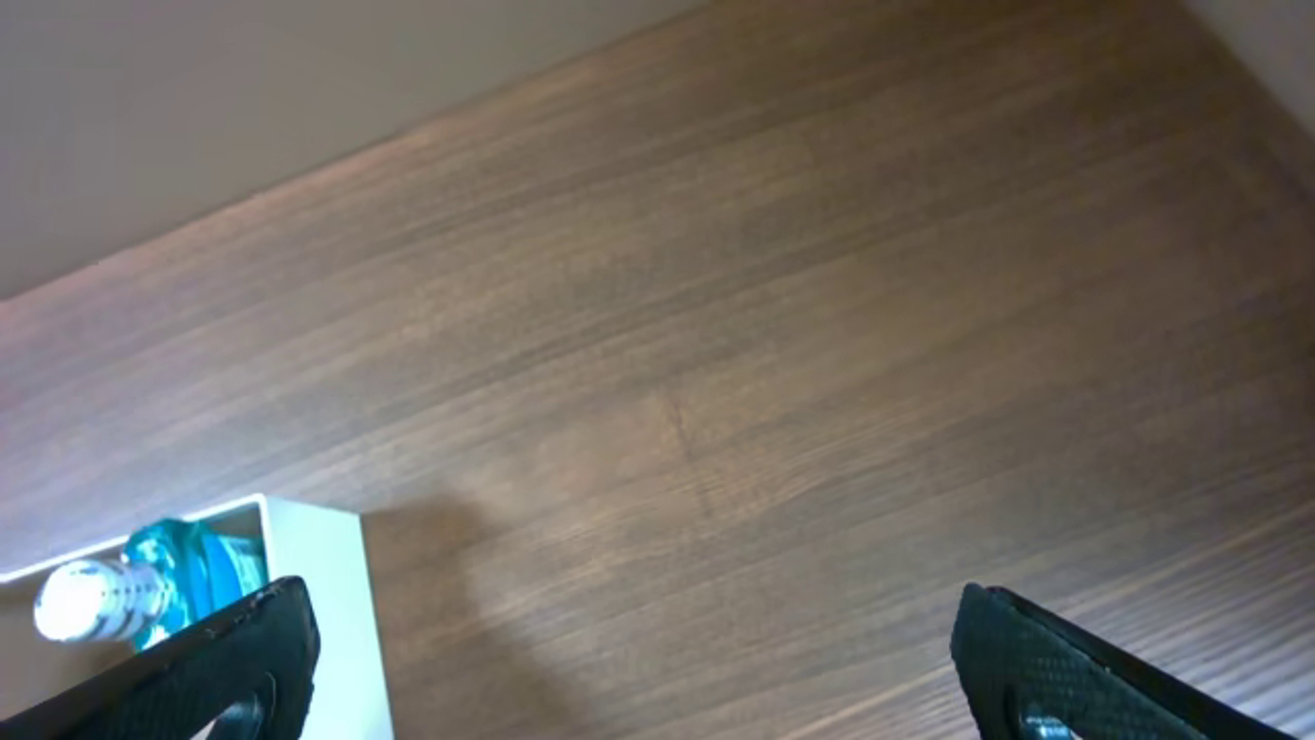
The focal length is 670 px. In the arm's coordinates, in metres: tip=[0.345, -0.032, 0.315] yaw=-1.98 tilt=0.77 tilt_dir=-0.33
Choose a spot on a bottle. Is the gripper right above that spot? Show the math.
Bottle: pixel (190, 568)
Where the gripper would land: (692, 603)
Offset right in the picture ~ -0.236 m
Offset up in the picture ~ 0.012 m
Picture right, in the arm's axes = (cos(yaw), sin(yaw)) = (cos(-1.98), sin(-1.98)) = (-0.398, -0.917)
Picture up, in the arm's axes = (-sin(yaw), cos(yaw)) = (0.917, -0.398)
Move = offset right * picture right + offset up * picture up = -0.236 * (-0.398, -0.917) + 0.012 * (0.917, -0.398) = (0.105, 0.212) m
Goal = tip + move = (0.345, -0.032) + (0.105, 0.212) = (0.450, 0.180) m
Distance to move = sqrt(0.105**2 + 0.212**2) = 0.237 m
Lined up (within 0.02 m)? 0.237 >= 0.02, so no
